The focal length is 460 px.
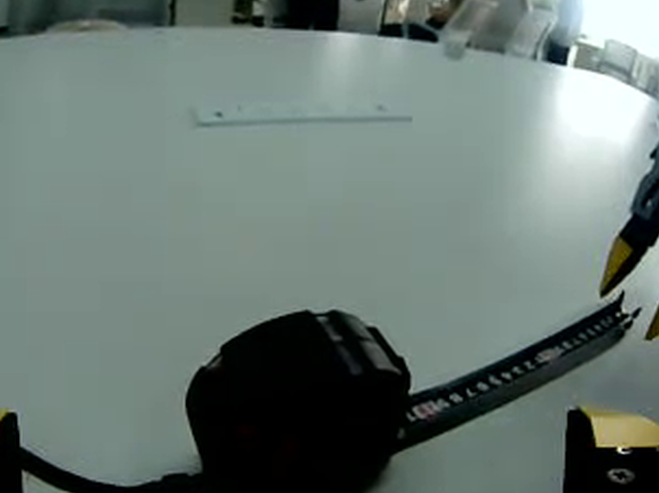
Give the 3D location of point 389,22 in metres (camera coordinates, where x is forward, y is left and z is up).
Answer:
(3.326, -0.485, 1.753)

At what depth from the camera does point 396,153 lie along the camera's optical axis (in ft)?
1.678

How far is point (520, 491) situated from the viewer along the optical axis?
198 millimetres

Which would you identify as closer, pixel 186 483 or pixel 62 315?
pixel 186 483

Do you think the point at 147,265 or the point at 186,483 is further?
the point at 147,265

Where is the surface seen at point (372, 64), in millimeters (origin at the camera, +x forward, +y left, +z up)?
(869, -86, 361)

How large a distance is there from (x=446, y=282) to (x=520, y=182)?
0.802ft

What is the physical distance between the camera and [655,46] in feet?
11.933

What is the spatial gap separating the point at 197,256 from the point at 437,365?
17.3 cm

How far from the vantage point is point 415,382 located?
251 mm

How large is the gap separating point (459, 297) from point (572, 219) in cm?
22.2

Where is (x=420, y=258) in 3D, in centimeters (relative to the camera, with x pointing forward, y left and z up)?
(35.2, -6.9, -1.0)

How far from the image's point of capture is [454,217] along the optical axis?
16.22 inches

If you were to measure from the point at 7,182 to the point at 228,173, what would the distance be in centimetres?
20.9

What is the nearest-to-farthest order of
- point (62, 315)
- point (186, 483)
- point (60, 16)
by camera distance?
point (186, 483), point (62, 315), point (60, 16)

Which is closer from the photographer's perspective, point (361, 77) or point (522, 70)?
point (361, 77)

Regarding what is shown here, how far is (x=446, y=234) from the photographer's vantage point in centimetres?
38.5

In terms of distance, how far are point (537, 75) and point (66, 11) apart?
4.229 feet

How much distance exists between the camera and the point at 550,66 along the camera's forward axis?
1.380 m

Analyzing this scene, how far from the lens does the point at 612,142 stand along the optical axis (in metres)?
0.732

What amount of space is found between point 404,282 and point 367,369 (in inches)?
7.07

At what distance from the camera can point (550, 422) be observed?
0.771 ft

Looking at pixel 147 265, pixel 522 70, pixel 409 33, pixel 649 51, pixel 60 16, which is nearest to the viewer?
pixel 147 265
